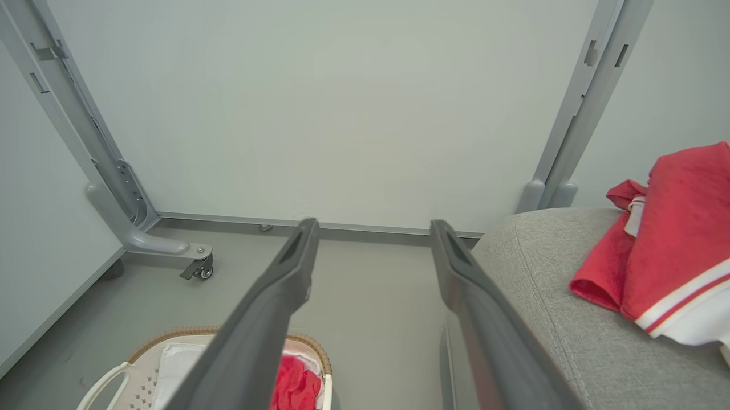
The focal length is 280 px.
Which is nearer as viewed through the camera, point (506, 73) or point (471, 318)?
point (471, 318)

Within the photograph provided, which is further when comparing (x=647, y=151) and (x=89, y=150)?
(x=89, y=150)

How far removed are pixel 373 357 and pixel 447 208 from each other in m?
0.35

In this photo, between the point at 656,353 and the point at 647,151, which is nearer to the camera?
the point at 656,353

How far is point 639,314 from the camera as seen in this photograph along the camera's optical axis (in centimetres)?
19.6

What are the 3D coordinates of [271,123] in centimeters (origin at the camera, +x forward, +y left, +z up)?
(57.1, 19.1, 16.6)

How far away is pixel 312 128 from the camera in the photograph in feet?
1.86

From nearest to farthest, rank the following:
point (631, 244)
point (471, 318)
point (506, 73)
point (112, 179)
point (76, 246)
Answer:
point (471, 318) → point (631, 244) → point (506, 73) → point (76, 246) → point (112, 179)

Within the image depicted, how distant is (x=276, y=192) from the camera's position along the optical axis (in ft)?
2.21

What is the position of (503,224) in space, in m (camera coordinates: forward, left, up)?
(0.366, -0.182, -0.026)

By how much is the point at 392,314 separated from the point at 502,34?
55.4cm

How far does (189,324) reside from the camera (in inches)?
22.74

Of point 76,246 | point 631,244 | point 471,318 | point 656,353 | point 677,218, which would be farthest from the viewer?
point 76,246

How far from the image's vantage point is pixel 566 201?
59.2 cm

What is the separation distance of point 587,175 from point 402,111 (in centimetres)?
40.5

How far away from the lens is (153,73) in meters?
0.53

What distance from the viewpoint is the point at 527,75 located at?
0.47 m

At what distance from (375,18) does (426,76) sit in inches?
4.97

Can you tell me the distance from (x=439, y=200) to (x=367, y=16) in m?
0.39

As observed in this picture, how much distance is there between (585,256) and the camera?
10.43 inches

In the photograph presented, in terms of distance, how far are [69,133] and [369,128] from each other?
577 millimetres

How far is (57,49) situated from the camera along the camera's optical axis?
0.50 meters

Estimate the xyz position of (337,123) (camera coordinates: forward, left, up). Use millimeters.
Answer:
(557, 53, 161)
